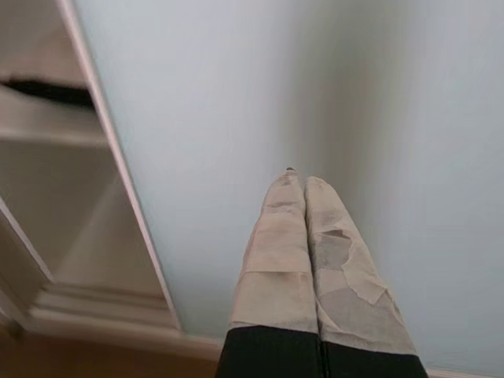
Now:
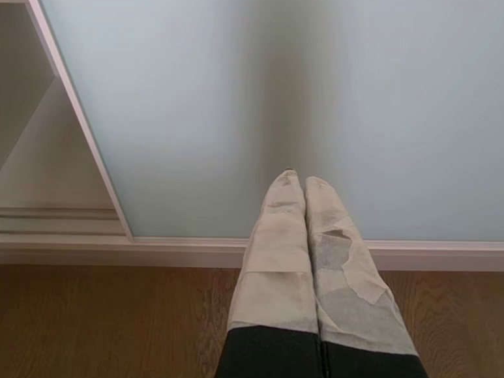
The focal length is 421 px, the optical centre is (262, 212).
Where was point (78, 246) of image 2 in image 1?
[133, 331]
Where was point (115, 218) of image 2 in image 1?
[168, 307]
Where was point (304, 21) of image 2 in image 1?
[360, 196]
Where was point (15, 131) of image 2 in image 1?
[88, 210]
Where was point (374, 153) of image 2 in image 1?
[419, 295]
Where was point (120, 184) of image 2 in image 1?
[178, 291]
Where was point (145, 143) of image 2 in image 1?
[204, 266]
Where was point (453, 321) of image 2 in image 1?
out of view
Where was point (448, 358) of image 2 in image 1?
out of view
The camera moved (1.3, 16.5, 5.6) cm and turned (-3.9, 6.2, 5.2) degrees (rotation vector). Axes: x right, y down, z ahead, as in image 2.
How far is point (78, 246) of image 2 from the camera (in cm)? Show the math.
Match in image 1: (133, 331)
Lens distortion: small
Corrected for the turn = (133, 331) rotated by (3.9, -6.2, -5.2) degrees = (95, 318)
Disparity in y = 318 - 246 = 72 px
Pixels from centre = 318 - 212 = 106 px
Depth = (focal length × move down - pixels from centre × move ahead) / disparity = (421 × 16.5 - 106 × 5.6) / 72 = (6946.5 - 593.6) / 72 = 6352.9 / 72 = 88.2 cm
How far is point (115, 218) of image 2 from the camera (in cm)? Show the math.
Match in image 1: (168, 307)
Lens distortion: small
Corrected for the turn = (168, 307) rotated by (3.9, -6.2, -5.2) degrees = (128, 290)
Disparity in y = 290 - 218 = 72 px
Pixels from centre = 290 - 212 = 78 px
Depth = (focal length × move down - pixels from centre × move ahead) / disparity = (421 × 16.5 - 78 × 5.6) / 72 = (6946.5 - 436.8) / 72 = 6509.7 / 72 = 90.4 cm
